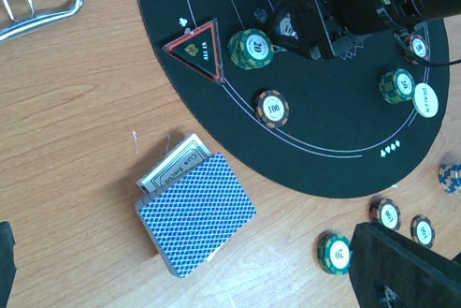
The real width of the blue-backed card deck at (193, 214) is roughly 3.4 in.
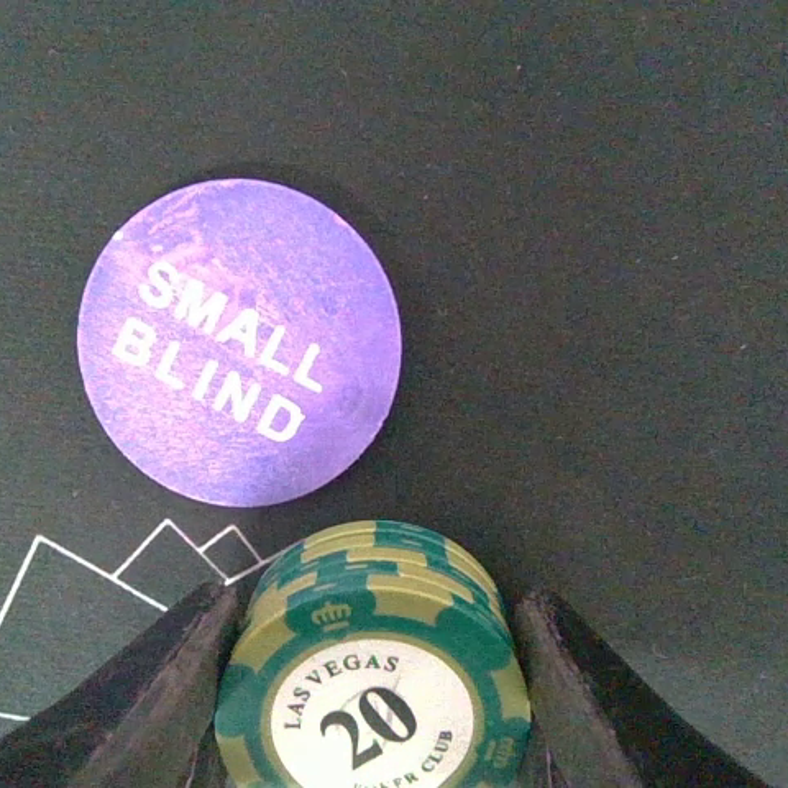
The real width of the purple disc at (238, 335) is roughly 1.9 in.
